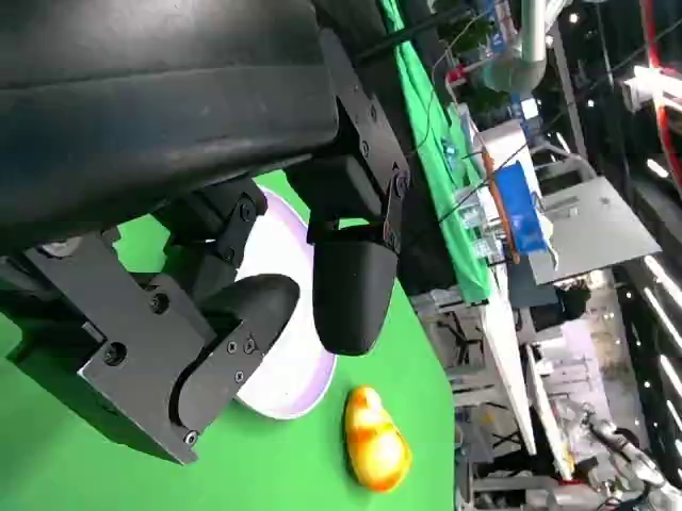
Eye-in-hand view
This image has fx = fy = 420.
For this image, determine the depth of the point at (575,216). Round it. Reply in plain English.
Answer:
The distance between the lens and the point at (575,216) is 1.62 m.
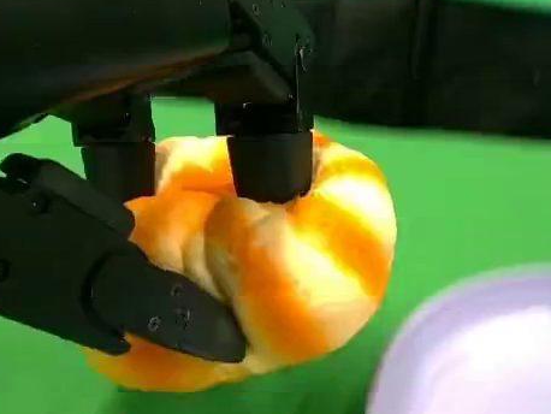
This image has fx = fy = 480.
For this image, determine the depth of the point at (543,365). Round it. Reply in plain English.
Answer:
The distance between the lens and the point at (543,365) is 0.19 m.
